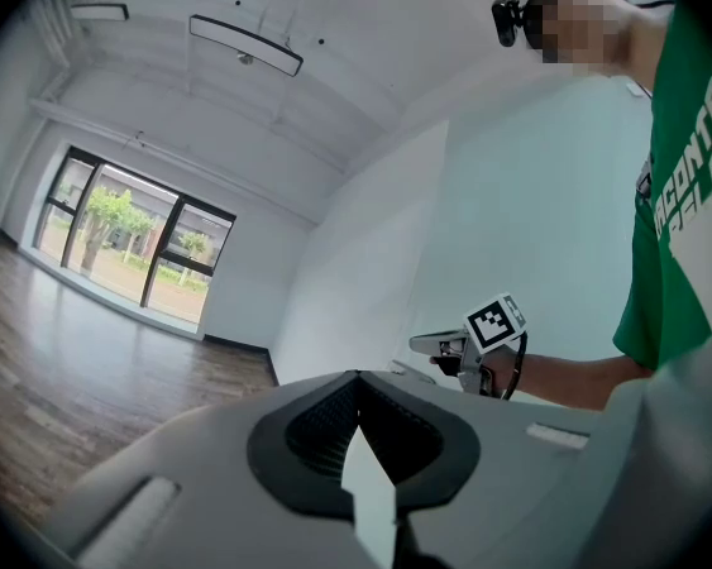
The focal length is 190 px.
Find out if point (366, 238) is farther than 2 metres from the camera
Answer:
No
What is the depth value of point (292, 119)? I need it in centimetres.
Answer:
208.3 centimetres, roughly.
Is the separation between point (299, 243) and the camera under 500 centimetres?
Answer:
Yes
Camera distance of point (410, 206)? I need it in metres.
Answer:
Close to 1.066 metres.
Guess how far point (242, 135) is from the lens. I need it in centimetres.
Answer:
That's 198.7 centimetres.
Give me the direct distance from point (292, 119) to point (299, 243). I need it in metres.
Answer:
It comes to 1.804 metres.
